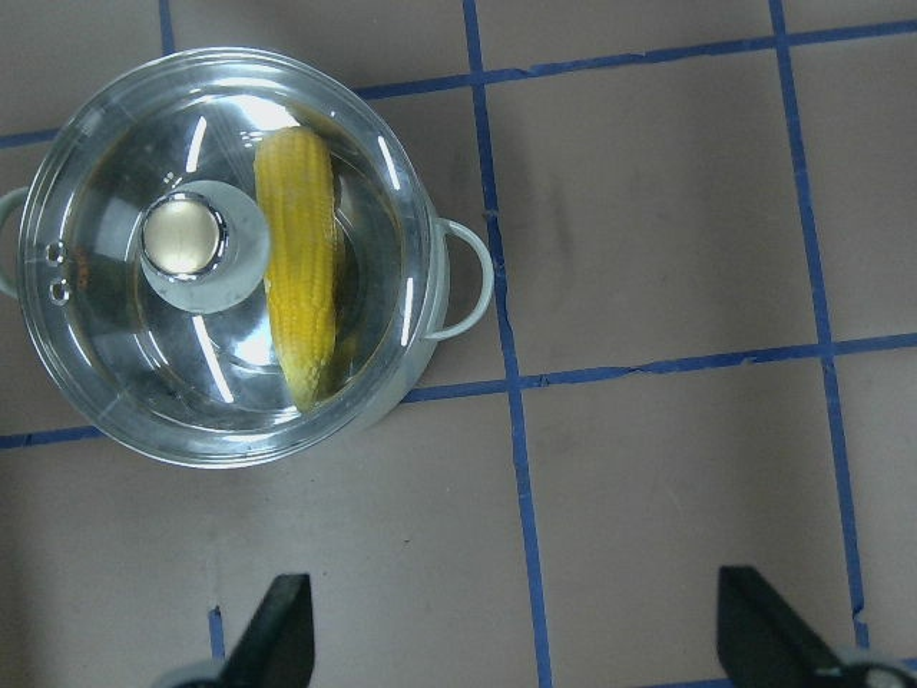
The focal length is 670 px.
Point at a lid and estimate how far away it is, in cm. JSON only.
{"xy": [154, 228], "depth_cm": 31.8}
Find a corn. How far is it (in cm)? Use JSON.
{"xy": [294, 187], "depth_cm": 41.2}
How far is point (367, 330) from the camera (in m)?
0.460
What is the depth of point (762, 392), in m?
0.494
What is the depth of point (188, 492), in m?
0.506
